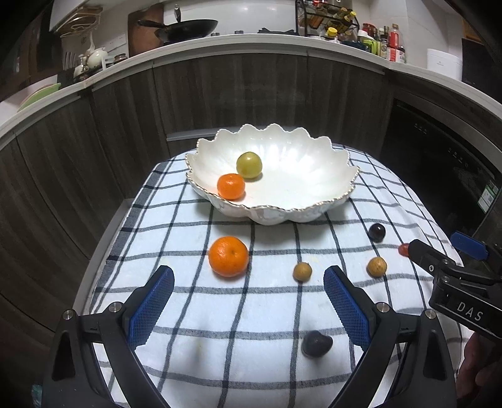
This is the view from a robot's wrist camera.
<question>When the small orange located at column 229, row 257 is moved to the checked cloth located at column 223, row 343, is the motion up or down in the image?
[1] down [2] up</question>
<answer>1</answer>
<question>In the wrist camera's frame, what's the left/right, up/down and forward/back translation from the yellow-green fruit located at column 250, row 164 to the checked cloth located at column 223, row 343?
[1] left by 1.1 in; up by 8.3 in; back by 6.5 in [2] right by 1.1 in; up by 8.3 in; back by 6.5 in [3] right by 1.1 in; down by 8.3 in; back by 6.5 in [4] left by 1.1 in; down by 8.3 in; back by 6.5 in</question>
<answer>4</answer>
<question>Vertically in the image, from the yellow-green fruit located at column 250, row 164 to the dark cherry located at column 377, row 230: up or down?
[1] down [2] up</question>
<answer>1</answer>
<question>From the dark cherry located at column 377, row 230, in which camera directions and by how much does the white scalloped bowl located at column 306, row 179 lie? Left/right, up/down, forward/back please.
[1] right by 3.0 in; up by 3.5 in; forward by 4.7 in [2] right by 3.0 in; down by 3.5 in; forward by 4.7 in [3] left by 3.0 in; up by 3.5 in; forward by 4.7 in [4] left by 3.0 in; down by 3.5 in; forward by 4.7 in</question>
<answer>3</answer>
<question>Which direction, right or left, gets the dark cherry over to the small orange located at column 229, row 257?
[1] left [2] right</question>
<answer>1</answer>
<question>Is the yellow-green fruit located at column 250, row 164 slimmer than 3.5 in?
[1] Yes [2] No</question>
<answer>1</answer>
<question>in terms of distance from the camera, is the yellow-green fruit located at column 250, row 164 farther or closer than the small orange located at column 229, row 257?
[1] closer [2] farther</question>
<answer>2</answer>
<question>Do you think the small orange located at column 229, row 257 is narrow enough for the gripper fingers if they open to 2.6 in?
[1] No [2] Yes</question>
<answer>2</answer>
